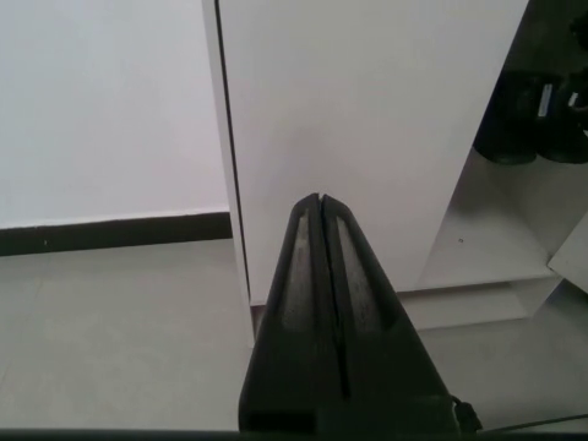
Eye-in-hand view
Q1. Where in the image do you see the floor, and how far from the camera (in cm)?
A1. 56,331, 73.8cm

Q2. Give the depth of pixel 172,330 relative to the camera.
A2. 75.0cm

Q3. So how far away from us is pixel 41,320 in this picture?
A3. 75.1cm

